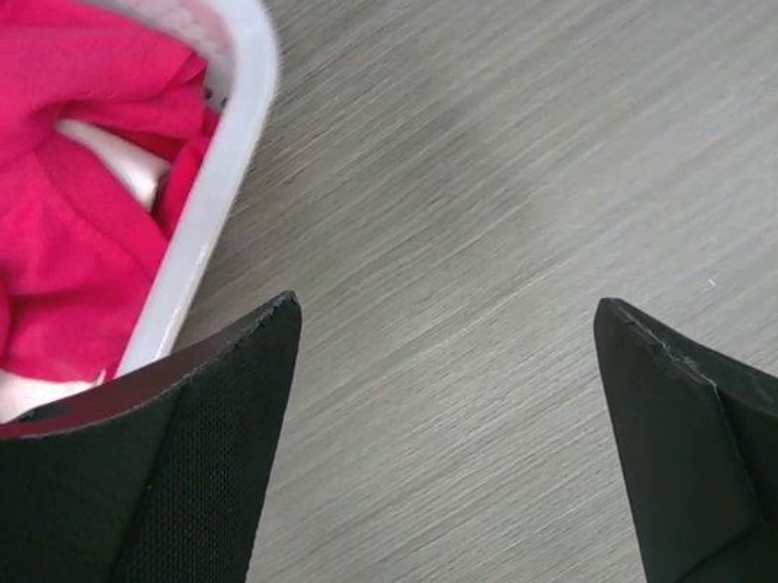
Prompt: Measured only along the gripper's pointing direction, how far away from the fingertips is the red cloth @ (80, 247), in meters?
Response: 0.063 m.

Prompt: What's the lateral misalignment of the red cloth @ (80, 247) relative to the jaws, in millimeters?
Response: Left: 152 mm.

